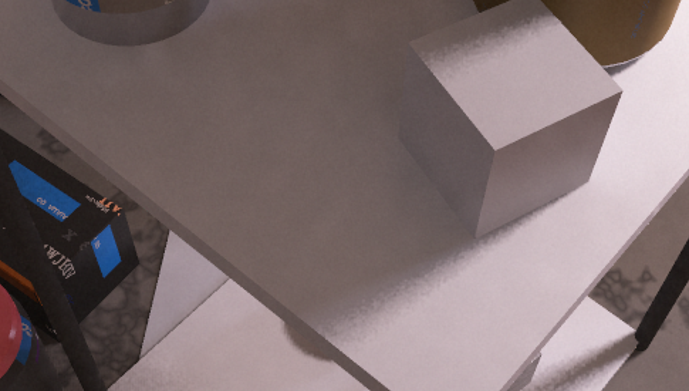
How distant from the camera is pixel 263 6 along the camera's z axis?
1.169ft

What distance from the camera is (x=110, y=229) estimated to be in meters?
0.620

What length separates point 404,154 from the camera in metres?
0.321

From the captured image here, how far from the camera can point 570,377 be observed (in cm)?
61.8

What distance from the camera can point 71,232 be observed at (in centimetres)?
61.1

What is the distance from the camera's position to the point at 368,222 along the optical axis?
30.5 cm

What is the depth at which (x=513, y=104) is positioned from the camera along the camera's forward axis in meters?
0.276

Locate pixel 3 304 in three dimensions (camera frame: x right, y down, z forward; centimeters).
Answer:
(-17.9, 5.8, 53.9)

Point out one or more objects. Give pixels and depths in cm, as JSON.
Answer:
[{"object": "block", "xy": [505, 111], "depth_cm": 27.4}]

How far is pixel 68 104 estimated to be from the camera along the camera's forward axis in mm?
329
